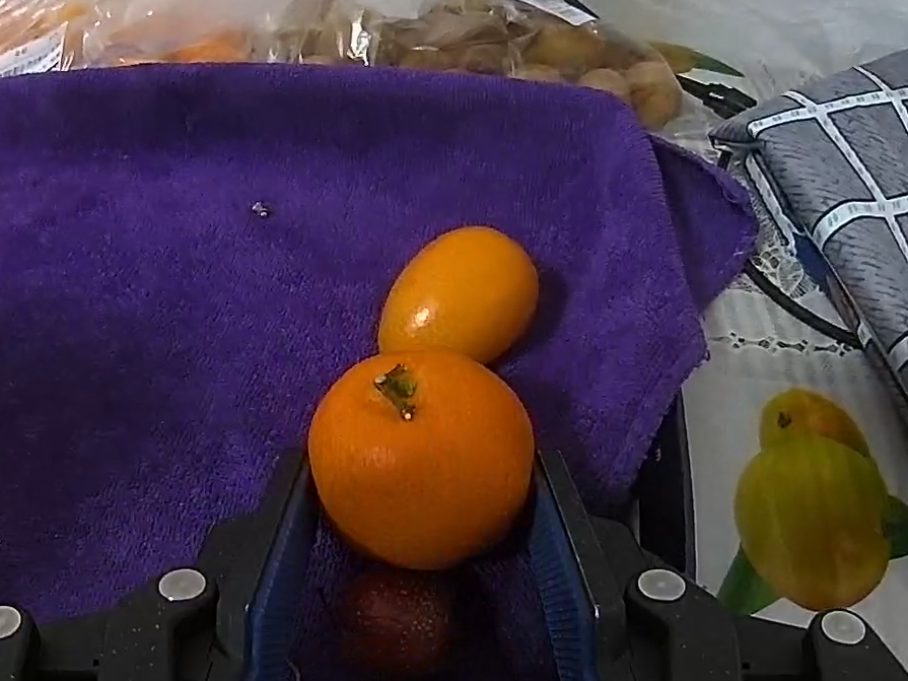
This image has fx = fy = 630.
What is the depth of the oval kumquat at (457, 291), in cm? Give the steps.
Actual span ≈ 3.3 cm
Endpoints: (393, 284), (538, 301)
Apparent span = √((538 − 393)² + (301 − 284)²) = 146 px
Depth = focal length × actual span / apparent span = 630 × 3.3 / 146 = 14.2 cm
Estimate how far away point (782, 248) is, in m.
0.188
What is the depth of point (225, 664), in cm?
6.6
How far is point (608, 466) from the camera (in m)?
0.113
